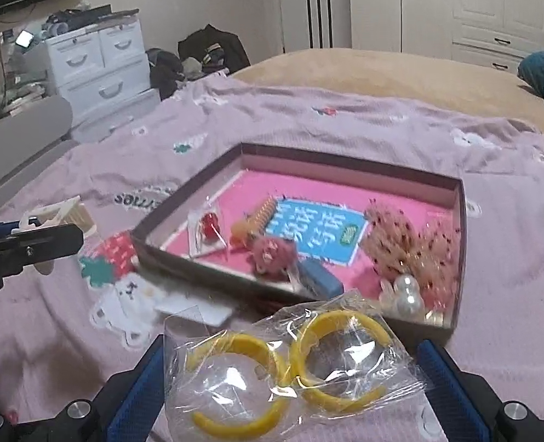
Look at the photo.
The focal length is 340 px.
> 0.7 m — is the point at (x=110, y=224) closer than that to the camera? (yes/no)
yes
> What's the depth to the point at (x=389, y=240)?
0.29 m.
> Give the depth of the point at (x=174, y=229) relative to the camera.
It's about 0.38 m away.
